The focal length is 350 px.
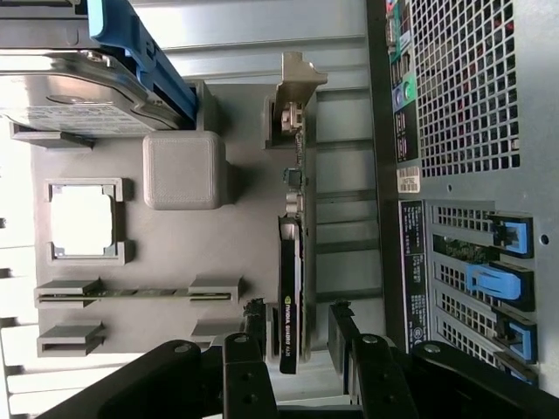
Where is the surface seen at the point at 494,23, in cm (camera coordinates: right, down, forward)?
(8.7, -7.7, 13.6)

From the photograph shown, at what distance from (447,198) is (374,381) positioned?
0.430ft

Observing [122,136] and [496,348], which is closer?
[496,348]

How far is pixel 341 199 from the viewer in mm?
271

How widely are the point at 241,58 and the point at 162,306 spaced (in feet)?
0.67

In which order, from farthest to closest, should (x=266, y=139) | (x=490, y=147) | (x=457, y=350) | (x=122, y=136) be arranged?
(x=122, y=136) → (x=266, y=139) → (x=490, y=147) → (x=457, y=350)

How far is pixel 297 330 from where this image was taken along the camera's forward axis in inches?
7.76

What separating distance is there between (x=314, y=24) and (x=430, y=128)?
13.0 cm

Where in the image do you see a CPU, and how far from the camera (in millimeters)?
(81, 221), 247 millimeters

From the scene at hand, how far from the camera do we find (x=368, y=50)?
24.8 centimetres

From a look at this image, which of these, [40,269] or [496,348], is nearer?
[496,348]

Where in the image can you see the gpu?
(290, 289)

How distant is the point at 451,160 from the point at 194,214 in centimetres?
18.0

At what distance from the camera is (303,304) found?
0.645 ft

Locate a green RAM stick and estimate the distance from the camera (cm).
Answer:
(132, 296), 23.9 cm

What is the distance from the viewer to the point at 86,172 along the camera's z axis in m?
0.26

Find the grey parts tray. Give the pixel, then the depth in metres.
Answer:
(201,247), 0.267 metres

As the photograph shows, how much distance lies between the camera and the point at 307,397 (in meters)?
0.28

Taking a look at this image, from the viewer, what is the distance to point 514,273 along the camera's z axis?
13.3 centimetres

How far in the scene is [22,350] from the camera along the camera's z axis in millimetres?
277

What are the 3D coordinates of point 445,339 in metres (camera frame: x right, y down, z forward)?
(0.118, 0.089, 0.241)
